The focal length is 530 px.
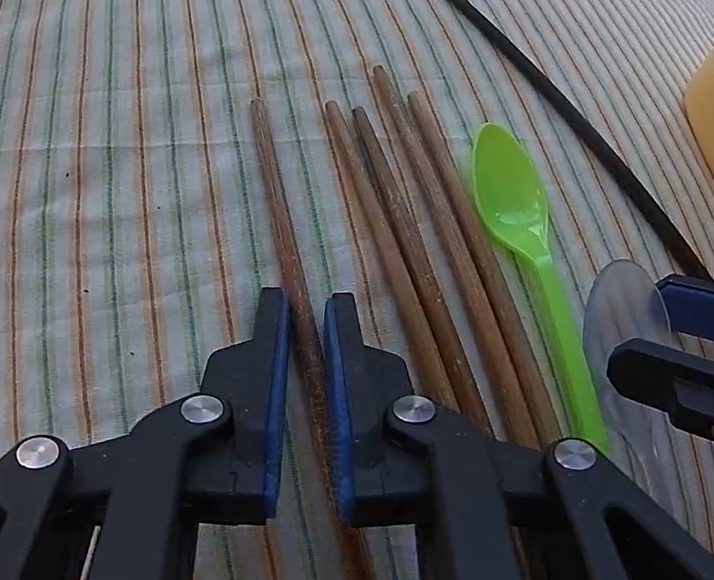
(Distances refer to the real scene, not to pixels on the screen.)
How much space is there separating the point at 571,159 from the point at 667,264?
5.3cm

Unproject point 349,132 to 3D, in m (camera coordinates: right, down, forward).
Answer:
(-0.002, -0.047, 0.153)

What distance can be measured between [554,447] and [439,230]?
8.2 cm

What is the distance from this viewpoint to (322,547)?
0.115 metres

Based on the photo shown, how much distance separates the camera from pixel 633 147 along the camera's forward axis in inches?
7.11

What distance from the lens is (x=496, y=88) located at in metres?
0.174

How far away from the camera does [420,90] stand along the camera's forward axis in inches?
6.54

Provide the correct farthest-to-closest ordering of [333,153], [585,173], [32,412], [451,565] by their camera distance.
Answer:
[585,173] → [333,153] → [32,412] → [451,565]

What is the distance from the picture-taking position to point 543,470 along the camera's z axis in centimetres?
7.8

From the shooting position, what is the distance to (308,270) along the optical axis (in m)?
0.136

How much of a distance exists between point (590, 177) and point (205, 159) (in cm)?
12.9

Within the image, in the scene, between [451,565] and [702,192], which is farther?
[702,192]

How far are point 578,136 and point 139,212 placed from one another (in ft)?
0.496

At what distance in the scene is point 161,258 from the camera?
0.420 ft

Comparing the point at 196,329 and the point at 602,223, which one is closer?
the point at 196,329

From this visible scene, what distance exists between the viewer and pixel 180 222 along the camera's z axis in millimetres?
132

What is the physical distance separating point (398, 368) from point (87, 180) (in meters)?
0.098

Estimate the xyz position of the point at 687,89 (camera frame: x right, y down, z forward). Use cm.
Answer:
(15.6, -8.1, 19.5)

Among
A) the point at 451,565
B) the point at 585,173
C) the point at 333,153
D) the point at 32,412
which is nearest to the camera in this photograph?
the point at 451,565

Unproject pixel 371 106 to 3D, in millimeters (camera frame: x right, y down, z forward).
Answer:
(5, -58, 159)

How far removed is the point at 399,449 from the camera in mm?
83

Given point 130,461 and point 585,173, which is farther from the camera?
point 585,173

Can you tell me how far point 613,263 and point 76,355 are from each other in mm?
151
